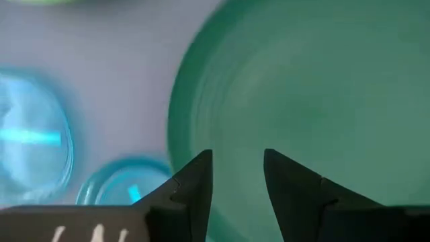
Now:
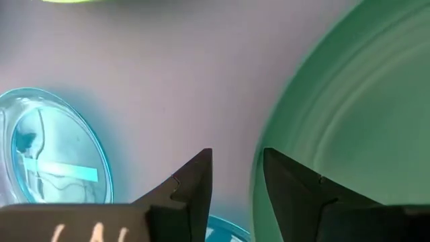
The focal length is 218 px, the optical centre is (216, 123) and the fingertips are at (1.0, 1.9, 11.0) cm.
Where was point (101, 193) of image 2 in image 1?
[63, 154]
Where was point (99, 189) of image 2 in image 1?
[61, 151]
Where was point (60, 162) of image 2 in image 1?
[29, 130]
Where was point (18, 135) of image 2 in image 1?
out of view
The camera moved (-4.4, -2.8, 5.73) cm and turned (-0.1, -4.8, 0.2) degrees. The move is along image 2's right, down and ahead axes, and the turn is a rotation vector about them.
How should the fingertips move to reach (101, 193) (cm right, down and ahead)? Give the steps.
Match in image 1: (63, 154)
Lens distortion: small
With the camera's turn undone = (63, 154) rotated by (0.1, 4.8, -0.2) degrees = (89, 152)
Shift in y = 152 - 193 = -41 px
Pixels from centre = 152 - 123 = 29 px
Depth = (focal length × move down - pixels from centre × move ahead) / shift = (218 × (-2.8) - 29 × 5.73) / (-41) = (-610.4 - 166.17) / (-41) = -776.57 / (-41) = 18.9 cm
Right of the camera ≈ -10.1 cm
Down from the camera ≈ 6.2 cm
From the fingertips = (right, down, depth) - fingertips = (-10.1, 6.2, 18.9) - (1.0, 1.9, 11.0) = (-11.1, 4.3, 7.9) cm
Is that point where the fingertips would close? no
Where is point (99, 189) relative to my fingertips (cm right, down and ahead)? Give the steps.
Match in image 1: (61, 151)
Lens distortion: small
With the camera's turn undone = (61, 151) rotated by (0.1, 4.8, -0.2) degrees = (87, 150)
Shift in y = 150 - 189 = -39 px
Pixels from centre = 150 - 123 = 27 px
Depth = (focal length × move down - pixels from centre × move ahead) / shift = (218 × (-2.8) - 27 × 5.73) / (-39) = (-610.4 - 154.71) / (-39) = -765.11 / (-39) = 19.6 cm
Right of the camera ≈ -10.7 cm
Down from the camera ≈ 6.0 cm
From the fingertips = (right, down, depth) - fingertips = (-10.7, 6.0, 19.6) - (1.0, 1.9, 11.0) = (-11.7, 4.1, 8.6) cm
Is that point where the fingertips would close? no
